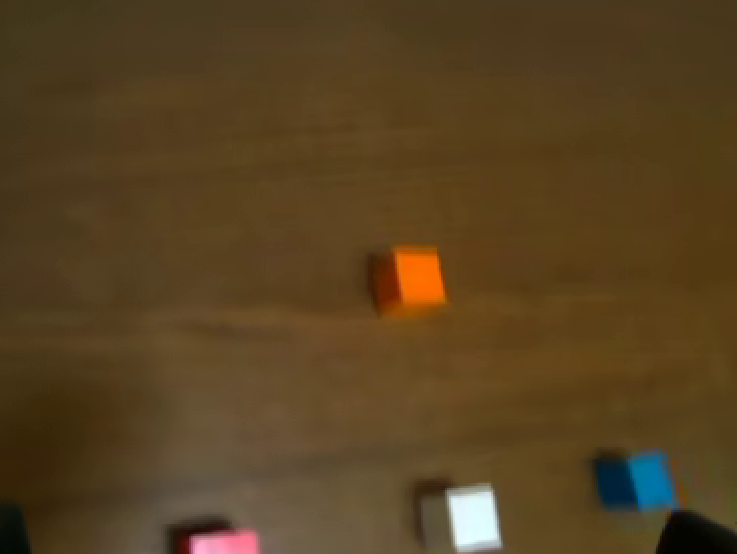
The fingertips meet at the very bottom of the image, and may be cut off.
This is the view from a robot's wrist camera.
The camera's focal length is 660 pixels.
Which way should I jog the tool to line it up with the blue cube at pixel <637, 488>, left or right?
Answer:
right
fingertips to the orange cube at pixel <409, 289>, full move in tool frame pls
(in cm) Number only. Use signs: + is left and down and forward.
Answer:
-2.3, 6.2, 22.6
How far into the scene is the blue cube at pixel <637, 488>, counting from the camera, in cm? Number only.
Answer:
34.6
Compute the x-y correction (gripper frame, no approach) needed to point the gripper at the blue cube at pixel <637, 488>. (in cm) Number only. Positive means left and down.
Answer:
-14.8, 16.6
